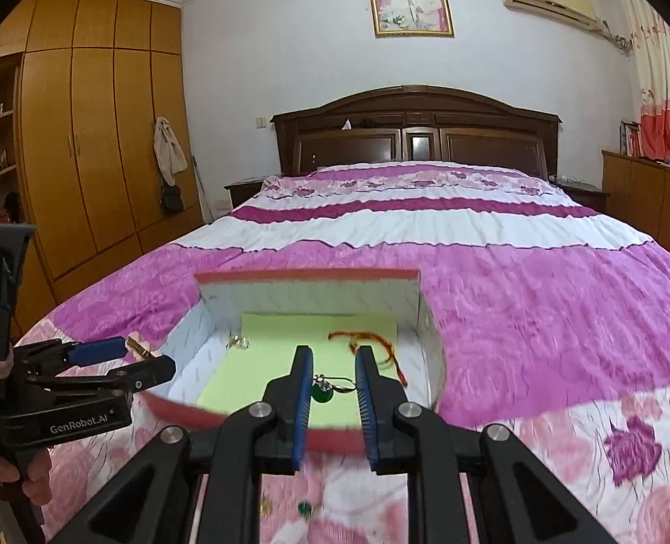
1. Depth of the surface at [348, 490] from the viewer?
It's roughly 16.9cm from the lens.
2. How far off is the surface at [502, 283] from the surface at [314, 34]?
Around 215.5cm.
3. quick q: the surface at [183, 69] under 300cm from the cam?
Yes
